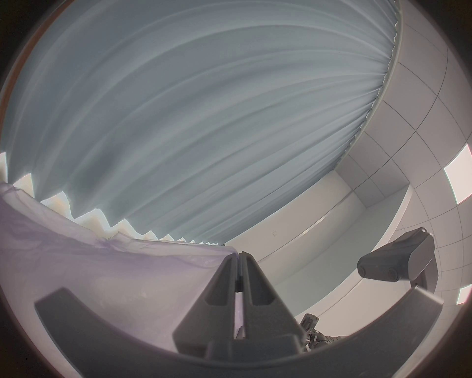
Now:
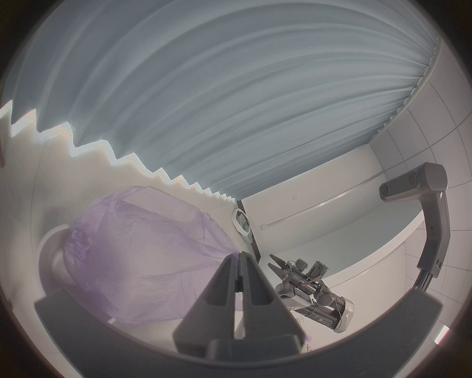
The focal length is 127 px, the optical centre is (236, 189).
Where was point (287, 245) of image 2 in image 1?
[277, 279]
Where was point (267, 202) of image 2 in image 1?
[249, 242]
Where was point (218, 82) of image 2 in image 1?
[197, 168]
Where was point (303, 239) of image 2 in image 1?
[291, 271]
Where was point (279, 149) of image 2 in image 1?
[253, 199]
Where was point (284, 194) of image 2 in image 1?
[265, 232]
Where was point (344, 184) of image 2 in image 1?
[318, 212]
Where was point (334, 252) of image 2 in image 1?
[323, 275]
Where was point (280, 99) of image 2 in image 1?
[248, 168]
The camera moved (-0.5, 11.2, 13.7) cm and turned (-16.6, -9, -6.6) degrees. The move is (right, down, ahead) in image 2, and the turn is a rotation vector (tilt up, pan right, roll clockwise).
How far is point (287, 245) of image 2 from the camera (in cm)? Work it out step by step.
In image 1: (277, 279)
Lens distortion: too large to triangulate
Depth: about 185.5 cm
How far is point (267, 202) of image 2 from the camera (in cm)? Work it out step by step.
In image 1: (249, 242)
Lens distortion: small
Corrected for the turn = (249, 242) rotated by (16.6, 9, 6.6) degrees = (264, 205)
Shift in x = 264 - 267 = -3 px, too small to triangulate
Depth: about 201.0 cm
